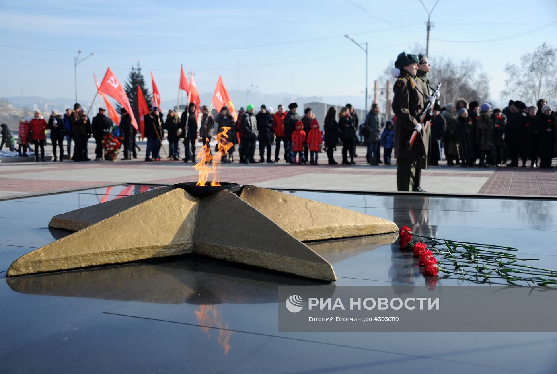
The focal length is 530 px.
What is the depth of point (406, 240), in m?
4.188
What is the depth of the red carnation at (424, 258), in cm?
360.7
